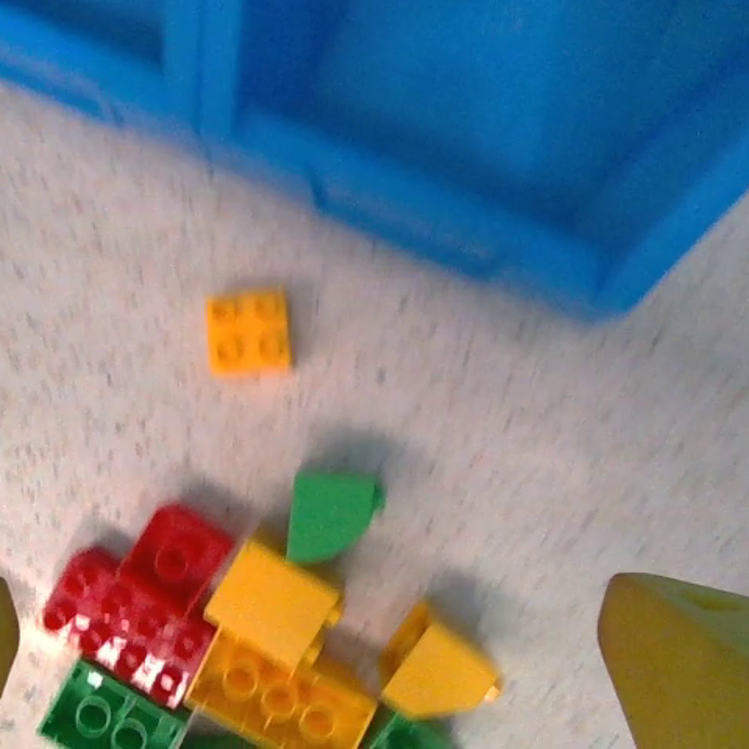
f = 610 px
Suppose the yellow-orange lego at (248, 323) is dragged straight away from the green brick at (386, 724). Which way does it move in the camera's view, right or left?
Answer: left
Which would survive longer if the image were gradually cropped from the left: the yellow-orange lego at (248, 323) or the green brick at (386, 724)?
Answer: the green brick
